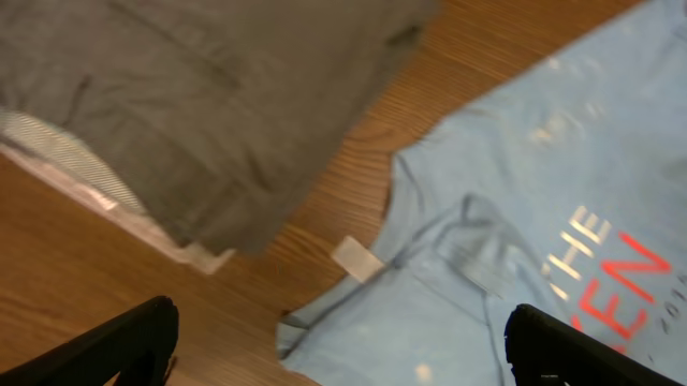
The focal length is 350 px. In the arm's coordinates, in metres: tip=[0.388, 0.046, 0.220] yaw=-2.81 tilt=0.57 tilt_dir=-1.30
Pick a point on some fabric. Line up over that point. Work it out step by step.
Fabric: pixel (538, 219)
Going straight down, the gripper lands at: (334, 257)
Offset right in the picture ~ 0.192 m
Offset up in the picture ~ 0.035 m
Picture right, in the arm's axes = (cos(yaw), sin(yaw)) = (cos(-2.81), sin(-2.81)) = (-0.946, -0.326)
Picture up, in the arm's axes = (-sin(yaw), cos(yaw)) = (0.326, -0.946)
Move = offset right * picture right + offset up * picture up = 0.192 * (-0.946, -0.326) + 0.035 * (0.326, -0.946) = (-0.170, -0.096) m
New position = tip + move = (0.388, 0.046) + (-0.170, -0.096) = (0.218, -0.050) m
Length of the move = sqrt((-0.170)**2 + (-0.096)**2) = 0.195 m
Lined up before the move (within 0.02 m)? 0.195 >= 0.02, so no
